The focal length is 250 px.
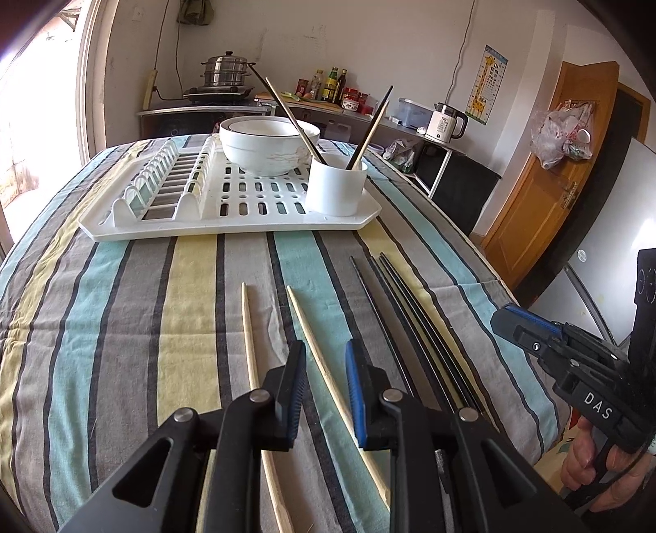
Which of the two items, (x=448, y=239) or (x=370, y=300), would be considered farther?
(x=448, y=239)

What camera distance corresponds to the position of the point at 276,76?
3.803ft

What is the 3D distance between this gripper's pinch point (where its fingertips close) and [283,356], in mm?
49

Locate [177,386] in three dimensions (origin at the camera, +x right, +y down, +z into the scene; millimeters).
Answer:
(-94, 67, 132)

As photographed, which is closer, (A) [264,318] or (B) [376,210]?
(A) [264,318]

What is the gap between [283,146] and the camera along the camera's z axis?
291 millimetres

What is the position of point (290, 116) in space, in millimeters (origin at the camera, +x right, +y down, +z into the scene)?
(-38, -187, 240)

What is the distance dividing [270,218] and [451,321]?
0.219m

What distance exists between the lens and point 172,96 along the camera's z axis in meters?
1.040

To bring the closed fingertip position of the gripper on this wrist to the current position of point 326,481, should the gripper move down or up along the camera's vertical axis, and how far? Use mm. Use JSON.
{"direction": "down", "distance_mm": 82}

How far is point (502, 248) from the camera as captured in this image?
1592 millimetres

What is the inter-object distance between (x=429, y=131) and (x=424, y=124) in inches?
6.44

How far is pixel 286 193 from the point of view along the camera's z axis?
1.047 ft

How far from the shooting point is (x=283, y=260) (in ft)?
0.772

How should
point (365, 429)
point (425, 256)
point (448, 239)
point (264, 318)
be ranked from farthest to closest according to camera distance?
point (448, 239) > point (425, 256) > point (264, 318) > point (365, 429)

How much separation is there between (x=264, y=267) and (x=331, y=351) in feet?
0.322

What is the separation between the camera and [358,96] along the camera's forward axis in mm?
1259

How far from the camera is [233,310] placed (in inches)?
7.28

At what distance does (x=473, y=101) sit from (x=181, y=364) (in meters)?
2.154

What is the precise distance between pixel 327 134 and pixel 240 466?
162.9 cm

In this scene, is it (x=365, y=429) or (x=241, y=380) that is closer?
(x=365, y=429)

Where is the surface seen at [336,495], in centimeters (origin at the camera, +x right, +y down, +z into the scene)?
(0.7, 12.3, 10.7)

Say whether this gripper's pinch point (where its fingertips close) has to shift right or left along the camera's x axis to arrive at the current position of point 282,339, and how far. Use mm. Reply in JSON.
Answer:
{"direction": "left", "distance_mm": 29}

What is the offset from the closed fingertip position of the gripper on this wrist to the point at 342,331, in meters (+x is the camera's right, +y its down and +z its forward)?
(0.014, 0.004, 0.063)

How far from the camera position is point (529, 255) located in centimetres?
117.2

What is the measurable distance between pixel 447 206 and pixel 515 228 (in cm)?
57.0

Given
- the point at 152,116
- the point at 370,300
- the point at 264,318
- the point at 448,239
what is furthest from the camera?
the point at 152,116
